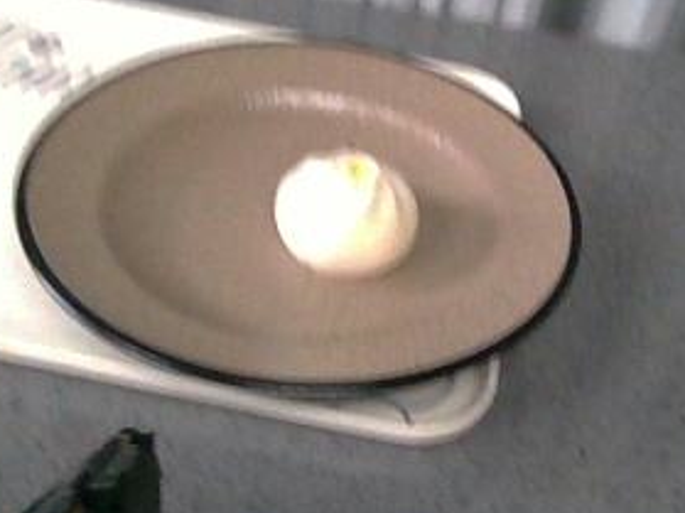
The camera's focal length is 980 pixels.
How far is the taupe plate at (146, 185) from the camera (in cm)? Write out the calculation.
Actual size ~ 22.1 cm
Edge pixels: (18, 218), (578, 218)
Size in the image = 578 - 18 = 560 px
Depth = focal length * actual size / size in the image = 980 * 22.1 / 560 = 38.7 cm
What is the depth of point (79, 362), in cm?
36.7
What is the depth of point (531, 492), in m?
0.359
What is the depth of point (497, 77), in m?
0.597
